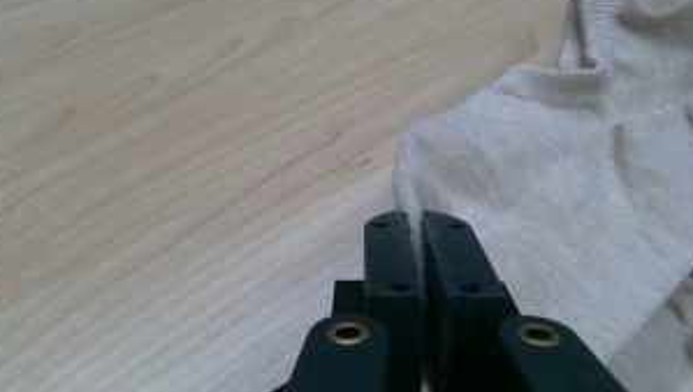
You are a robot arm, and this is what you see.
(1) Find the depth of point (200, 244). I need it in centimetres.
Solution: 19.8
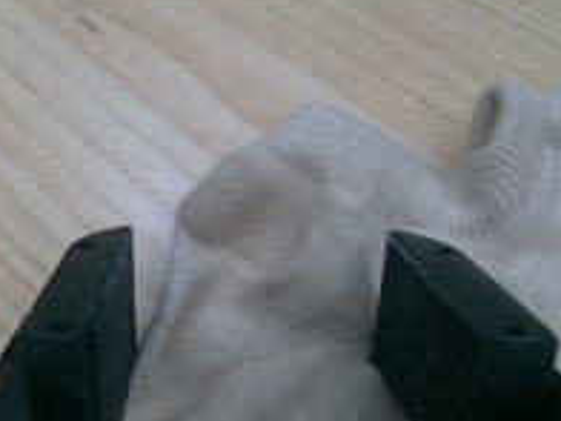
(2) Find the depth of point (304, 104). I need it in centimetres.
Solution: 13.7
